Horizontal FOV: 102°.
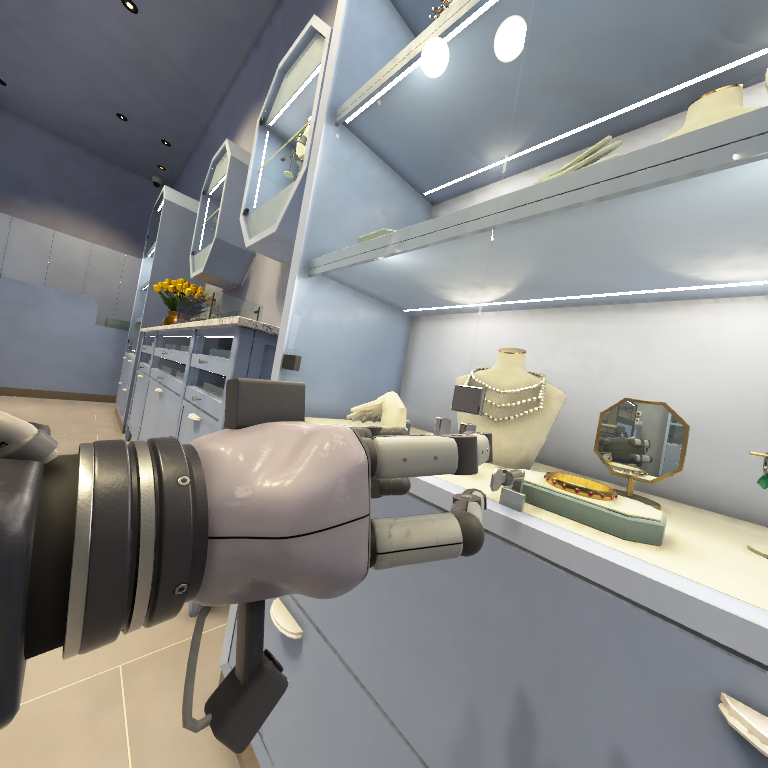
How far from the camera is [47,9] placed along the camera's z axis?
9.003 ft

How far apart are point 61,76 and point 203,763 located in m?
6.02

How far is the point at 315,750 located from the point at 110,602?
594 mm

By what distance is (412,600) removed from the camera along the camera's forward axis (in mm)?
358

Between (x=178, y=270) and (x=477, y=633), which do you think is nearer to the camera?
(x=477, y=633)

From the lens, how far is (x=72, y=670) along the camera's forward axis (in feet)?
2.29

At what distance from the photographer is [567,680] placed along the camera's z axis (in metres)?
0.25

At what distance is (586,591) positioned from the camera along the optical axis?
245 mm

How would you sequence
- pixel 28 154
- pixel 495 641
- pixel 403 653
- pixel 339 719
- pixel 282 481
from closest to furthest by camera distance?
pixel 282 481
pixel 495 641
pixel 403 653
pixel 339 719
pixel 28 154

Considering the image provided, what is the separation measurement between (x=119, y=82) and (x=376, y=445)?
18.062 feet

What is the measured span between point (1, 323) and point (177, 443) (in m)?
4.88

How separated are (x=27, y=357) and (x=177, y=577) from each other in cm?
488.5

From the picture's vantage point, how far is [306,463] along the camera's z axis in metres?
0.11

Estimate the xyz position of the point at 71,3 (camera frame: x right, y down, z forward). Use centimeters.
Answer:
(-270.8, -329.7, 265.9)

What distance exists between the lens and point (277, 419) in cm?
13.4

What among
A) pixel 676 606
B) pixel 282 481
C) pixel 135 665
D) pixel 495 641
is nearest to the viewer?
pixel 282 481

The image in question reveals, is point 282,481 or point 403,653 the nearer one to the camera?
point 282,481

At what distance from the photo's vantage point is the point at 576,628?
0.810 feet

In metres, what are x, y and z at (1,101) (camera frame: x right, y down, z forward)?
(-4.980, -3.678, 3.996)

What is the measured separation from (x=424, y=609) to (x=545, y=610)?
0.14 metres

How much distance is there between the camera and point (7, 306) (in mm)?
3115

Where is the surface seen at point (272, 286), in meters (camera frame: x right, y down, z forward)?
(-0.647, -0.565, 1.779)

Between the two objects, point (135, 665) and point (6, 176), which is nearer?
point (135, 665)
